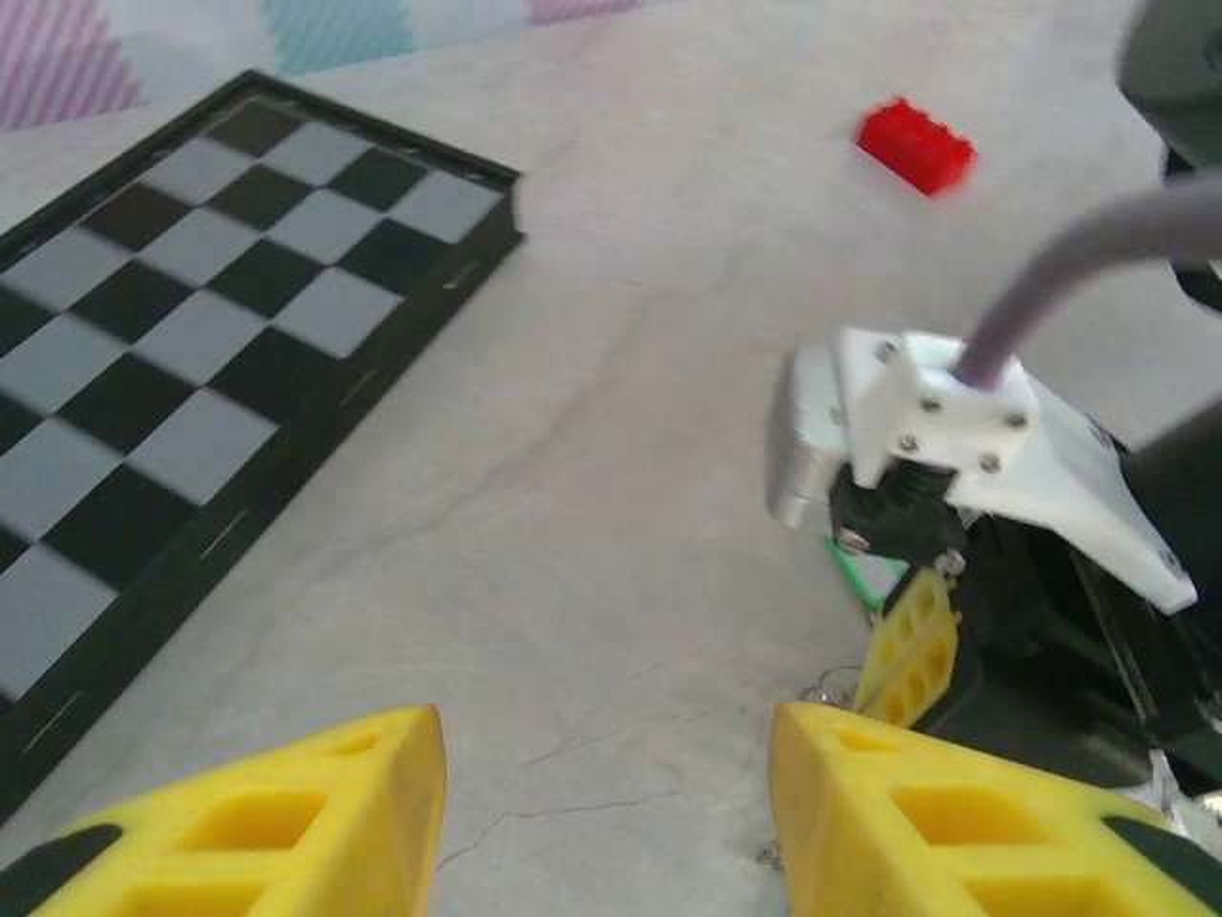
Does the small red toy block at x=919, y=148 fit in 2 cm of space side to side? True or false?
false
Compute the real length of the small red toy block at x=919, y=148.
6.7 cm
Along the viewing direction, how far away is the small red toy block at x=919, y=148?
43.6 cm
